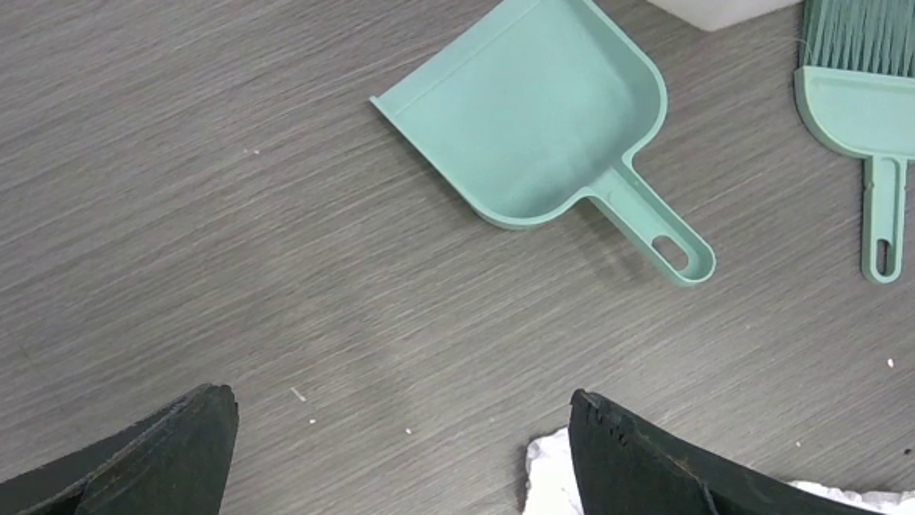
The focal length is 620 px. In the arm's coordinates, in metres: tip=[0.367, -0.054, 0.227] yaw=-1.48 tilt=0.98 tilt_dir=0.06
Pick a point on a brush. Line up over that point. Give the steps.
Brush: at (854, 79)
Spot straight below the gripper: (388, 392)
Gap right in the picture ≈ 0.295 m
Gap up in the picture ≈ 0.195 m
Picture right, in the arm's axes = (cos(yaw), sin(yaw)) = (cos(-1.48), sin(-1.48)) = (0.091, -0.996)
Picture up, in the arm's axes = (-sin(yaw), cos(yaw)) = (0.996, 0.091)
Move = gap right × picture right + gap up × picture up = 0.295 × (0.091, -0.996) + 0.195 × (0.996, 0.091) = (0.221, -0.276) m
New position = tip + move = (0.367, -0.054) + (0.221, -0.276) = (0.588, -0.330) m
Length of the move = √(0.221² + (-0.276)²) = 0.354 m
Already lined up (within 0.02 m)? 0.354 ≥ 0.02, so no
